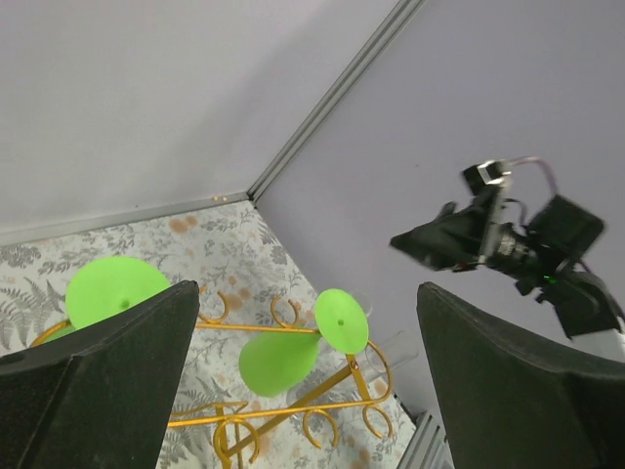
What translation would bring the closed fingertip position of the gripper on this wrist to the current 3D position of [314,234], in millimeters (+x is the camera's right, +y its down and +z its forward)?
(4, -31, 864)

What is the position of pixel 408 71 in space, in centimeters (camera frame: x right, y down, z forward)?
(19.7, -35.3, 79.5)

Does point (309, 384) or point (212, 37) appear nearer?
point (212, 37)

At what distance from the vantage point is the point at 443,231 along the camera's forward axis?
445 mm

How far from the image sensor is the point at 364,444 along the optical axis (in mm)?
767

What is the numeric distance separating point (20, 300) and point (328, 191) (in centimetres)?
65.7

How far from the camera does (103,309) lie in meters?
0.260

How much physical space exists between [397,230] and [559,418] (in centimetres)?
83.7

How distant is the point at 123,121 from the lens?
55.6 cm

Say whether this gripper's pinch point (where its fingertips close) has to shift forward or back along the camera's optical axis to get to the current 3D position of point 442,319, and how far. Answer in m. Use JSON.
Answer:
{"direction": "back", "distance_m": 0.029}

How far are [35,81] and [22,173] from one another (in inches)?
6.06

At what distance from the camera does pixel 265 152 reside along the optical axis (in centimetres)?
93.9

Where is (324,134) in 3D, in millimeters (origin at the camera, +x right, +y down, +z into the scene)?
(24, -258, 932)

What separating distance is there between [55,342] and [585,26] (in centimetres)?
83.5

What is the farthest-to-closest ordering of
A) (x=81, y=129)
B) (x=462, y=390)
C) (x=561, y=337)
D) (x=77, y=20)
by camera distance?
(x=561, y=337), (x=81, y=129), (x=77, y=20), (x=462, y=390)

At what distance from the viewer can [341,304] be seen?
427 mm

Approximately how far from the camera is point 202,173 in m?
0.824

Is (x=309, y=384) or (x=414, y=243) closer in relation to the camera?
(x=414, y=243)

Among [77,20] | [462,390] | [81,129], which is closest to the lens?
[462,390]

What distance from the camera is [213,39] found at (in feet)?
1.761

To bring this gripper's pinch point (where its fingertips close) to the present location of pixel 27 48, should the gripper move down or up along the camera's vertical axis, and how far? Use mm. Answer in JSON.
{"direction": "up", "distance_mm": 217}

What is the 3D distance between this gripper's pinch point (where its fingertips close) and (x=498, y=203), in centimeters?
38.0

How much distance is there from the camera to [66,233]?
0.641m

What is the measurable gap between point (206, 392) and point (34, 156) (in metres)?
0.432

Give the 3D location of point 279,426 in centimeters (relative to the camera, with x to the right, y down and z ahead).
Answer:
(-6.3, 33.2, 67.3)

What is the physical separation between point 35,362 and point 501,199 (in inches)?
18.90

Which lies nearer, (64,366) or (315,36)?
(64,366)
